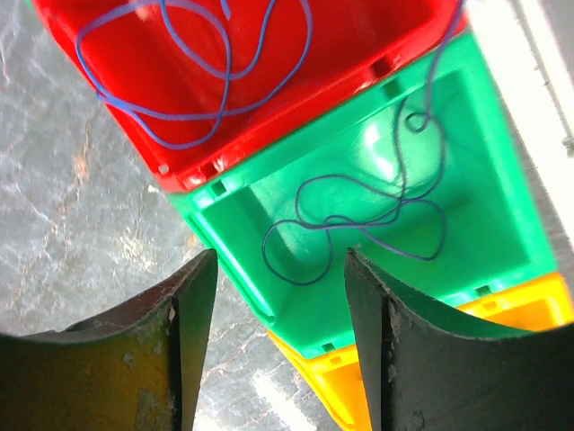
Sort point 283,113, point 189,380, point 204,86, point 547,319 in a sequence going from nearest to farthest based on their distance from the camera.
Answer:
point 189,380
point 283,113
point 547,319
point 204,86

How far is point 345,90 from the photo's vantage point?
0.146 meters

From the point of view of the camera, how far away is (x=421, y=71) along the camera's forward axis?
13.9cm

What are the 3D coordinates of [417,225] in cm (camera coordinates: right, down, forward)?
(9.1, 0.7, 24.4)

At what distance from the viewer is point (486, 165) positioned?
162 millimetres

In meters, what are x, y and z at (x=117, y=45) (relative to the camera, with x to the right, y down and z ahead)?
(-0.097, -0.097, 0.198)

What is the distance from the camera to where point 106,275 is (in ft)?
0.989

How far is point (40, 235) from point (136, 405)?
0.936ft

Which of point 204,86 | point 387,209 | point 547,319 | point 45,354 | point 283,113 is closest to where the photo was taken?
point 45,354

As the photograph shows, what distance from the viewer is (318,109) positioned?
0.493 ft

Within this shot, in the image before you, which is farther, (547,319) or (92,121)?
(92,121)

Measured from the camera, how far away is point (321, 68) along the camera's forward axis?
0.693 ft

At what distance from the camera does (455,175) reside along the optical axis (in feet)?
0.753

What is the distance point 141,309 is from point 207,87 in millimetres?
172

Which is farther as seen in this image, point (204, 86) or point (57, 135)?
point (57, 135)

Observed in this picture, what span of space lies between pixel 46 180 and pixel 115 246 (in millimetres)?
72

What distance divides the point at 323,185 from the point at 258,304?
0.093 m

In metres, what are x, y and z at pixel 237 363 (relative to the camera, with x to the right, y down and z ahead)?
(-0.046, 0.138, 0.326)

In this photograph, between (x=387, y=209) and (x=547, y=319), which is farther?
(x=387, y=209)

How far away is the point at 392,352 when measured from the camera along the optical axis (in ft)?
0.289

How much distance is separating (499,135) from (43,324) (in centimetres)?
40.0

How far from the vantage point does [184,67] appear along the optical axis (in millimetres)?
220

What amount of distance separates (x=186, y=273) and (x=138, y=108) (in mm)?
121
